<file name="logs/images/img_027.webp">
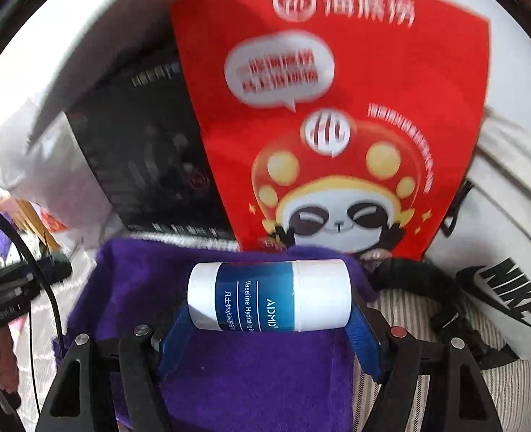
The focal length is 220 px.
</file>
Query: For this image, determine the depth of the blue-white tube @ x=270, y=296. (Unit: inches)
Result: 3.6
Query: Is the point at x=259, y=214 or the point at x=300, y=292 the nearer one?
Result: point at x=300, y=292
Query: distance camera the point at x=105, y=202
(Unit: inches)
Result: 11.7
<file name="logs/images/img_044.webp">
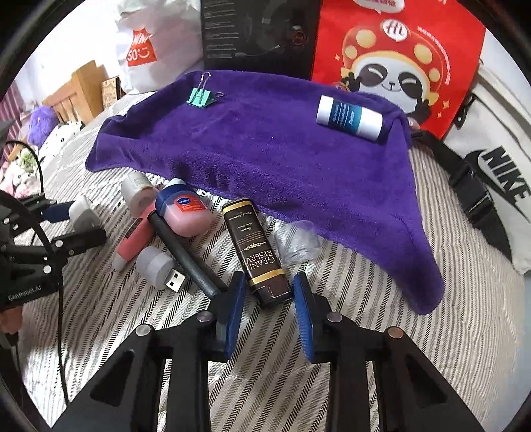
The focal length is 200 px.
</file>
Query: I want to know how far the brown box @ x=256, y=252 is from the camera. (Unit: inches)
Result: 4.9
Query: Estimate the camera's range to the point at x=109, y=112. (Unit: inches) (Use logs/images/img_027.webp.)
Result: 7.0
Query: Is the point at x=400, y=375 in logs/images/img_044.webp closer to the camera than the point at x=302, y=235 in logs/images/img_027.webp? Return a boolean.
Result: True
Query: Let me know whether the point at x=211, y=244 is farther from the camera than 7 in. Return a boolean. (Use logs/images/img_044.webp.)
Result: False
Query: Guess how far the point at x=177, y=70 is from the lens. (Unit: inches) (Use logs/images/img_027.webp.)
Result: 5.7
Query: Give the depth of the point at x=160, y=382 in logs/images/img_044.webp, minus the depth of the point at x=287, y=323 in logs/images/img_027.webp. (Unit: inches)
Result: -1.6
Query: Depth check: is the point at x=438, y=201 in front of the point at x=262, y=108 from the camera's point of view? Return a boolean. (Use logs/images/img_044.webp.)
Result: True
